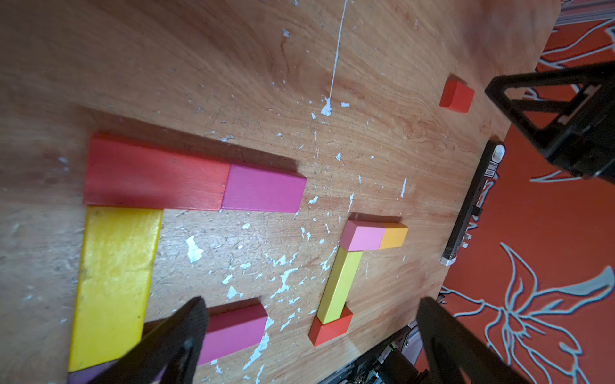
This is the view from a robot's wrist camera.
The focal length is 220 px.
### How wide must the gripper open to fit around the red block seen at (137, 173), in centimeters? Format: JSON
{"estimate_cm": 3.0}

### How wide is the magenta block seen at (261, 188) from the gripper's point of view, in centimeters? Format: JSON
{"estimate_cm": 2.9}

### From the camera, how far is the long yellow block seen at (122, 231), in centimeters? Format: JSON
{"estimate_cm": 10.8}

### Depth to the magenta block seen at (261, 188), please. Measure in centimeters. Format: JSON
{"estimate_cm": 14.6}

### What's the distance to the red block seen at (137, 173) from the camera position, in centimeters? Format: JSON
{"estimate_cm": 10.4}

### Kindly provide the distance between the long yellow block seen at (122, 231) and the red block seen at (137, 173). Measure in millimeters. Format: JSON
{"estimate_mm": 29}

